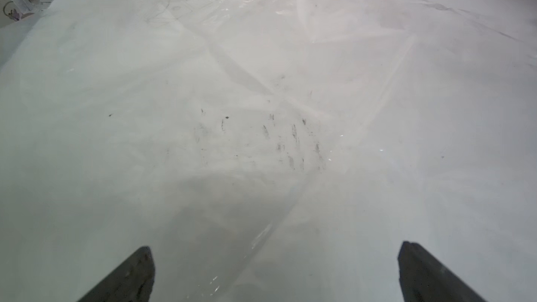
Question: how far left-right is the vacuum bag @ (275, 68) relative to the hand
Use meters. Reply in plain English.
Answer: Roughly 0.005 meters to the left.

